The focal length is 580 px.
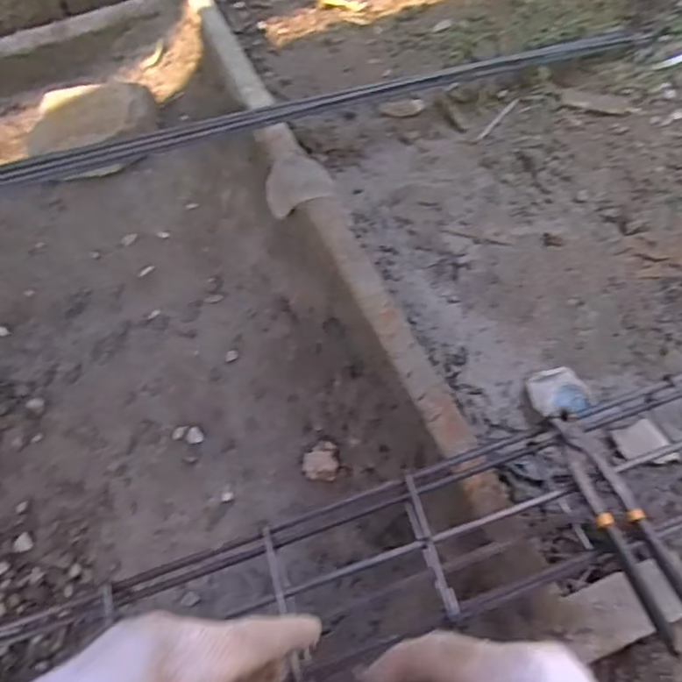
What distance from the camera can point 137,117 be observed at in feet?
4.374

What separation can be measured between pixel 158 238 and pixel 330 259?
511 millimetres

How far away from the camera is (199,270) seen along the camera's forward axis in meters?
1.187

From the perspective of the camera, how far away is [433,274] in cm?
99.5

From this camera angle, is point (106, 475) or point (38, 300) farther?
point (38, 300)

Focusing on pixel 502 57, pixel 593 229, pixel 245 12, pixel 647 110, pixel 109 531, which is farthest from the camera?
pixel 245 12

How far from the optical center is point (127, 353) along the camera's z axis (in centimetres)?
111.7

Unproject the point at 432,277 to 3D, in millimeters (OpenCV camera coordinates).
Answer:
(156, -108, 994)

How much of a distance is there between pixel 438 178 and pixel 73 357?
2.559 feet

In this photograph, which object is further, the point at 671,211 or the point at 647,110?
the point at 647,110

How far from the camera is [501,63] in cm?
125.6

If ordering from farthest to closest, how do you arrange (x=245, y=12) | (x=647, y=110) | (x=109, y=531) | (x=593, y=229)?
1. (x=245, y=12)
2. (x=647, y=110)
3. (x=593, y=229)
4. (x=109, y=531)

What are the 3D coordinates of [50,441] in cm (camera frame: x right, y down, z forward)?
(-51.4, 17.7, 103.2)

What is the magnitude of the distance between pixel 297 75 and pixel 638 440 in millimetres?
1083

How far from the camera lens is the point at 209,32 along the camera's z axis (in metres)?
1.263

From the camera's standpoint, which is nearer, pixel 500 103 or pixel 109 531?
pixel 109 531

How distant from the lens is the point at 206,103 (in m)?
1.363

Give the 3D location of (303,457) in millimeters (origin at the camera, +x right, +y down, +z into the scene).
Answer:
(-60, 186, 935)

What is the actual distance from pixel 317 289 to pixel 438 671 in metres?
0.786

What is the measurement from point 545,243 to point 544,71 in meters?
0.460

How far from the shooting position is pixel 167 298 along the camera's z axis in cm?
117.0

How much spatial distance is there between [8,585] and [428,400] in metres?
0.705

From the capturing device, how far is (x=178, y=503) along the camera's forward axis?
946 mm
